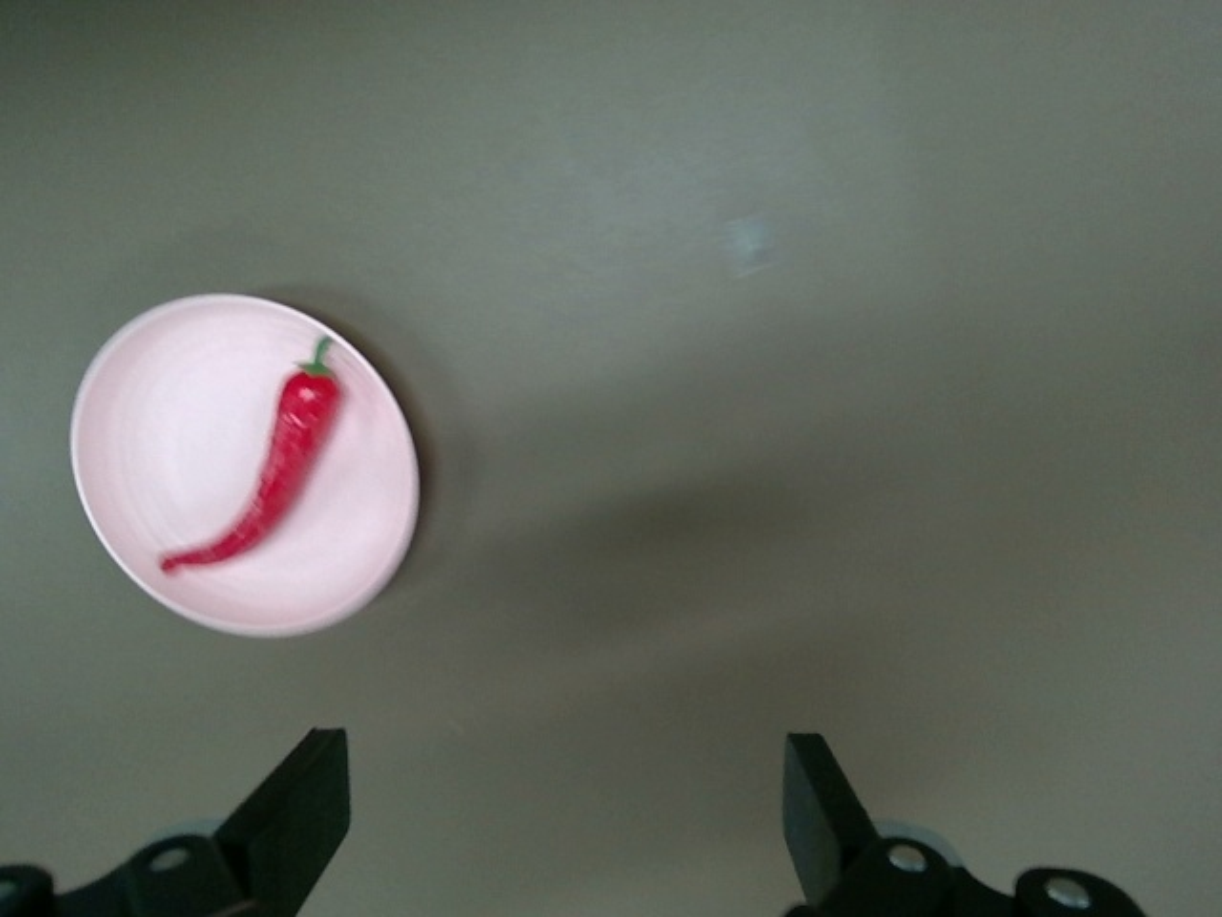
1. To pick up the pink plate at (176, 400), how wide is it across? Use centimetres.
~20.2 centimetres.
2. Give me the range from the camera to the red chili pepper at (308, 405). Use centimetres.
~41.1 centimetres.
